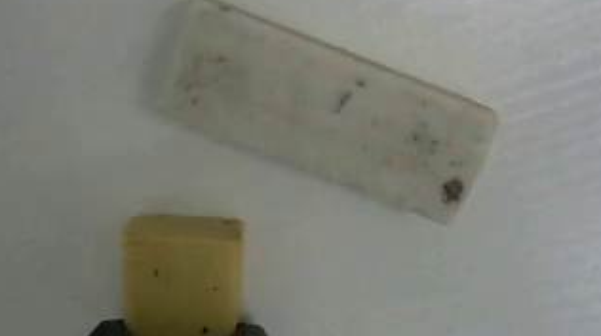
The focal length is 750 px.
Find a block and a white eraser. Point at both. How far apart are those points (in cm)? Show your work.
Block: at (181, 281), depth: about 13.3 cm
White eraser: at (320, 135), depth: about 12.3 cm
Difference across the image: about 3.4 cm
Depth difference = 13.3 - 12.3 = 1.0 cm
Straight-line distance = sqrt(difference across the image^2 + depth difference^2) = sqrt(3.4^2 + 1.0^2) = 3.5 cm
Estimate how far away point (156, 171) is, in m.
0.138
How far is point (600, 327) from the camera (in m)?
0.141
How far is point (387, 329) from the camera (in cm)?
14.5
